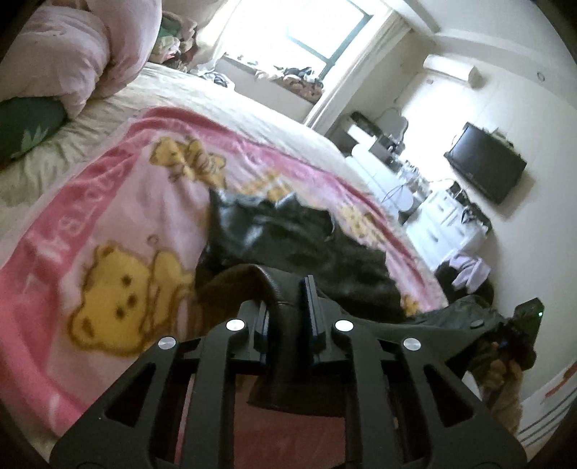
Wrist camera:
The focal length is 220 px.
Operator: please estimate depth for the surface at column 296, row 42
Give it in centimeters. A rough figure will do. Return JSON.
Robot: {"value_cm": 239}
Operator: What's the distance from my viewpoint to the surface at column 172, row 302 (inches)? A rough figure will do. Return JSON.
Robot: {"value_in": 9}
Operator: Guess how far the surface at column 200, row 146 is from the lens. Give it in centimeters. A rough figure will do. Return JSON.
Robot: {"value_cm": 51}
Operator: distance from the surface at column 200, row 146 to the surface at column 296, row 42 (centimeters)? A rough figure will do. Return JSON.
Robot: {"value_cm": 317}
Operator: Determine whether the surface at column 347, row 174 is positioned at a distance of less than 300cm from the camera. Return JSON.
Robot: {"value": true}
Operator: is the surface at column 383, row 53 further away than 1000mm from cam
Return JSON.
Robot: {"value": true}
